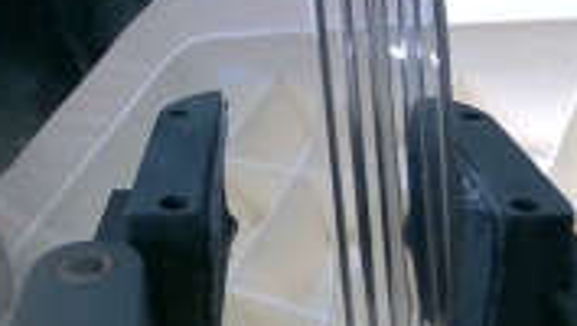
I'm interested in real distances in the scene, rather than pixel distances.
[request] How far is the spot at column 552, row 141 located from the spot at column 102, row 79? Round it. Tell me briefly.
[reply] Estimated: 8 inches.
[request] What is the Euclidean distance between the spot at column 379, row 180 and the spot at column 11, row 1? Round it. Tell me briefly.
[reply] It's about 6 inches.
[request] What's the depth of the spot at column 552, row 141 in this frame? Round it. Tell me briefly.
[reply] About 12 inches.
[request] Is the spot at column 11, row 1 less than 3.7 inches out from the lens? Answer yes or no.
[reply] no
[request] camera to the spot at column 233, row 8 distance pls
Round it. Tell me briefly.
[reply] It's 6 inches away.
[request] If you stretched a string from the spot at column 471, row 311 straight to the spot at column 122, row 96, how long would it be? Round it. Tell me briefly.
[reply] That's roughly 5 inches.
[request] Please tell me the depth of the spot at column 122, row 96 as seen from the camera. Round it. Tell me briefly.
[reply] Roughly 7 inches.
